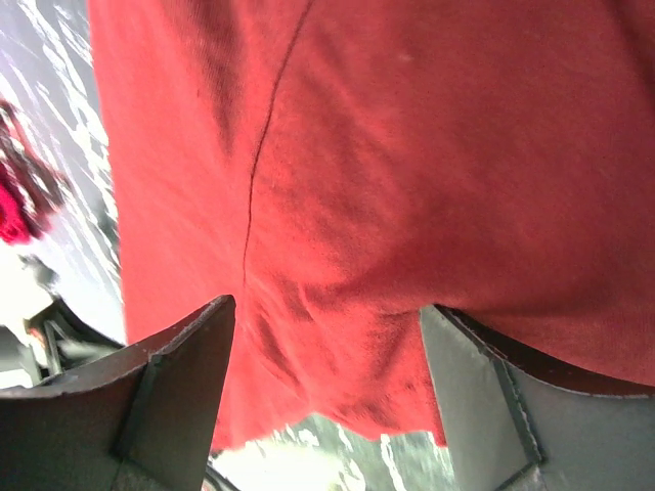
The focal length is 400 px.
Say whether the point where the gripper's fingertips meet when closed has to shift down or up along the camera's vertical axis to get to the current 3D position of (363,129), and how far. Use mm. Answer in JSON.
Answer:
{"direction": "up", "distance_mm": 57}

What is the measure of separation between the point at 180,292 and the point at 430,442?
0.18 metres

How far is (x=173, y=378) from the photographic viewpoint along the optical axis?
9.2 centimetres

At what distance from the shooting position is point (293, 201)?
0.16 meters

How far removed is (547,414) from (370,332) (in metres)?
0.10

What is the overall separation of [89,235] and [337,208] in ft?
1.10

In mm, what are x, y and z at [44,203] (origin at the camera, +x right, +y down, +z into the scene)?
(-307, -50, 424)

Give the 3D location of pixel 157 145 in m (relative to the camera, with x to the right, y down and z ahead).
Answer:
(-0.090, -0.054, 0.206)

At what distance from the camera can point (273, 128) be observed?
147mm

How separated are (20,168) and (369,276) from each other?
43.7 centimetres

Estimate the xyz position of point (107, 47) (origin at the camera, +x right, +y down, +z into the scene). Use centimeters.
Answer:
(-10.8, -9.8, 19.2)

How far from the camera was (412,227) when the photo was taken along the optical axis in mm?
131

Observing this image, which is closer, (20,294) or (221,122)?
(221,122)

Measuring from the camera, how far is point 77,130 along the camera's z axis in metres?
0.27

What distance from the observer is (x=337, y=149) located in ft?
0.44

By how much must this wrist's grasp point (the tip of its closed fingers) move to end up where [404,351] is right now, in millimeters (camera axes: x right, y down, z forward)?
(31, 21, 10)

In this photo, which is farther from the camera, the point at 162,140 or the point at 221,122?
the point at 162,140

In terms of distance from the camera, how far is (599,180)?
0.10 metres

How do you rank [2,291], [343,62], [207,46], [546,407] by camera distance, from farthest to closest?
[2,291], [207,46], [343,62], [546,407]

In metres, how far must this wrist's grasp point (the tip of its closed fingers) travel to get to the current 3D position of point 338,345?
0.04

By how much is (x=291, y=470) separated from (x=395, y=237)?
0.32m

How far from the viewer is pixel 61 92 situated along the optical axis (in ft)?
0.84

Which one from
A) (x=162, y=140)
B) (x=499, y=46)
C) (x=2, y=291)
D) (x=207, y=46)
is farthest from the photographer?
(x=2, y=291)

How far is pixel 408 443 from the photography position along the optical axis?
214 millimetres

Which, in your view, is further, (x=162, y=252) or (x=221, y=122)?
(x=162, y=252)

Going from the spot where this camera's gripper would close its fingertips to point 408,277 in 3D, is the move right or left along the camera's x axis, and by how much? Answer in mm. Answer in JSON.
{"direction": "right", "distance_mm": 28}
